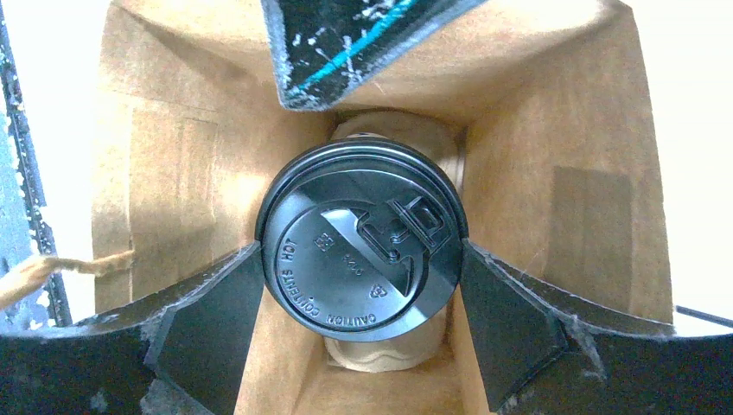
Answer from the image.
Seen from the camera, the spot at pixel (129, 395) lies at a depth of 6.4 cm.
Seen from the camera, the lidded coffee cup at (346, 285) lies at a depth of 14.7 cm.
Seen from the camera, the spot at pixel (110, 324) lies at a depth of 7.0 cm.
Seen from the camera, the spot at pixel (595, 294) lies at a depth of 11.5 cm.
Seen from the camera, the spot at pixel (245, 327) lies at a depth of 12.3 cm.
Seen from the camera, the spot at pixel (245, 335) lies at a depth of 12.3 cm.
